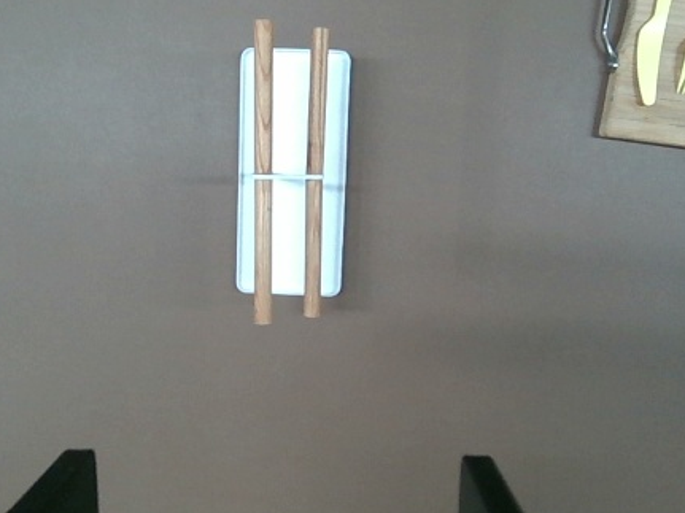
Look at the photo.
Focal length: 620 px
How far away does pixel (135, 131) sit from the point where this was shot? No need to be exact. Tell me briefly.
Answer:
604 millimeters, roughly.
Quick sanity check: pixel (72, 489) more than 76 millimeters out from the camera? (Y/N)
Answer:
Y
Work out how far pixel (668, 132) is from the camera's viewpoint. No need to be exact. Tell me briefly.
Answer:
604 millimeters from the camera.
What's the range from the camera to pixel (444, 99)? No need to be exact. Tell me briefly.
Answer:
Around 606 millimeters.
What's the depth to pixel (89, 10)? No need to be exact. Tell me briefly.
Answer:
It's 587 millimeters away.
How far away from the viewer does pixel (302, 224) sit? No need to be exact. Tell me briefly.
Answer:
Looks like 578 millimeters.
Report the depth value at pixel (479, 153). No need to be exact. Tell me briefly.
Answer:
About 614 millimeters.
